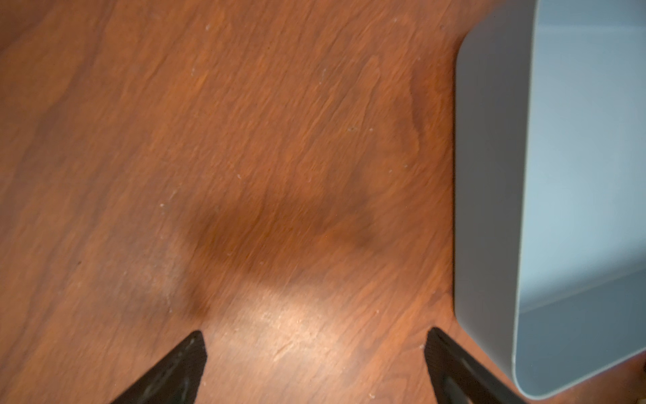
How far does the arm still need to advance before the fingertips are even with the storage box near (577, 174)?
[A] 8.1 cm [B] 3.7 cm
A
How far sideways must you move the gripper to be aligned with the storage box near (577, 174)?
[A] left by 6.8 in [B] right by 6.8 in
B
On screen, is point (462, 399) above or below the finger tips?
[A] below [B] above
A
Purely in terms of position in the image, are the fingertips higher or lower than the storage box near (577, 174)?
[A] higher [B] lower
B
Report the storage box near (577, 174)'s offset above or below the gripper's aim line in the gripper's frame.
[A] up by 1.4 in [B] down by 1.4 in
A
